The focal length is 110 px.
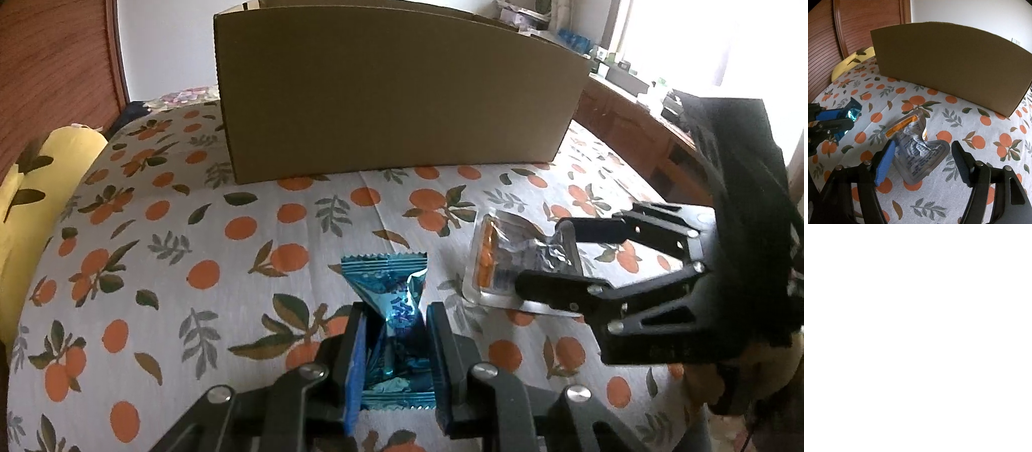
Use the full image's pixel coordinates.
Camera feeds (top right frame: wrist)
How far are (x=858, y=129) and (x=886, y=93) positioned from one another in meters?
0.090

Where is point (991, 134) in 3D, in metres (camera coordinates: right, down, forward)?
(0.106, 0.033, 0.129)

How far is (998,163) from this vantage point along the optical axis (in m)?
0.099

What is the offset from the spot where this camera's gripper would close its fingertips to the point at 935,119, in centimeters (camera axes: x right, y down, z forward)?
(1.8, -2.9, 2.6)

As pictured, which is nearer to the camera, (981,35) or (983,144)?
(981,35)

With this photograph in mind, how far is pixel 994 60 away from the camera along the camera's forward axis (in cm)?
10.1

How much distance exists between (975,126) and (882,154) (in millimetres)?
131

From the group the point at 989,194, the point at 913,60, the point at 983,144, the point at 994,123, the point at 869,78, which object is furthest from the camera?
the point at 869,78

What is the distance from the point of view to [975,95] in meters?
0.158

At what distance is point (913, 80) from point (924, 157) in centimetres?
15.4

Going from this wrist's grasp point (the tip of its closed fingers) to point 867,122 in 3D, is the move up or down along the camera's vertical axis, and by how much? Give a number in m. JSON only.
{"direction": "up", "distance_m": 0.022}

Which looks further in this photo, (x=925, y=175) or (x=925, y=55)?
(x=925, y=55)

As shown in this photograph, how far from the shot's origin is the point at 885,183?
9.6 centimetres

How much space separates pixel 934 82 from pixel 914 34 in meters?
0.091

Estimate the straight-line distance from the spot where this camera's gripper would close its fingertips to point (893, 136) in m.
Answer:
0.039

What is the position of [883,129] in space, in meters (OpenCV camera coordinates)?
(-0.053, 0.025, 0.146)

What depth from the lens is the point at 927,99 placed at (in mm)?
183

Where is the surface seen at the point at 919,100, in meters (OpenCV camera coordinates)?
(-0.001, -0.020, 0.182)

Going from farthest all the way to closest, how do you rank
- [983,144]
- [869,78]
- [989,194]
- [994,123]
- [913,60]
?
1. [869,78]
2. [913,60]
3. [994,123]
4. [983,144]
5. [989,194]

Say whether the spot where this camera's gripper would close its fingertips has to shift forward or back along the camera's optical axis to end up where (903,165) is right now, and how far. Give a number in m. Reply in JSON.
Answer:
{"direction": "back", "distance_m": 0.020}

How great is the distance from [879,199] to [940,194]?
0.222 ft

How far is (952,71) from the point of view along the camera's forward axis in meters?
0.150

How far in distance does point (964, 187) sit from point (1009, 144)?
0.097 m

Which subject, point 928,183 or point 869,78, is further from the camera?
point 869,78

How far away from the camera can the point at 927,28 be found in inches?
4.50

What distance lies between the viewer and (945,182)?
3.73 inches

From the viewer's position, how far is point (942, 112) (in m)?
0.162
